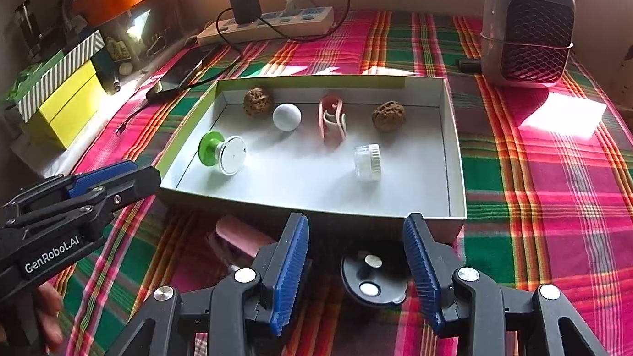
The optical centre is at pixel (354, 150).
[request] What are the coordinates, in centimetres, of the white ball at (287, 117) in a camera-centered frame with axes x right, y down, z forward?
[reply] -6.0, -3.0, 25.1
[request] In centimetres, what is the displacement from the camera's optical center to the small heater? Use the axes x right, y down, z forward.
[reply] 18.0, -13.9, 22.1
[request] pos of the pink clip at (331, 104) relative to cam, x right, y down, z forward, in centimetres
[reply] -2.1, -4.3, 26.2
